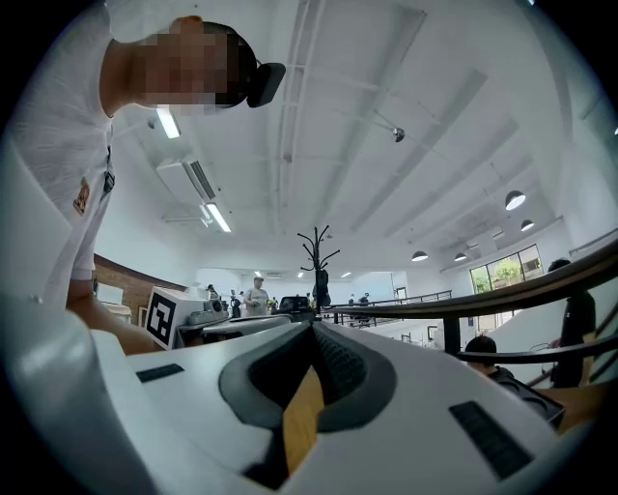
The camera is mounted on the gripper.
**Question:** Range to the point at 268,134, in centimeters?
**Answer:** 223.9 centimeters

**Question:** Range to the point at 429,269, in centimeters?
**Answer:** 610.3 centimeters

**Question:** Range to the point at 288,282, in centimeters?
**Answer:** 562.3 centimeters

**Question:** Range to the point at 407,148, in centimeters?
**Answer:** 259.5 centimeters

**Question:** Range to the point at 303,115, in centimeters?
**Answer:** 206.4 centimeters

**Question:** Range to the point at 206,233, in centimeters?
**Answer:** 503.0 centimeters

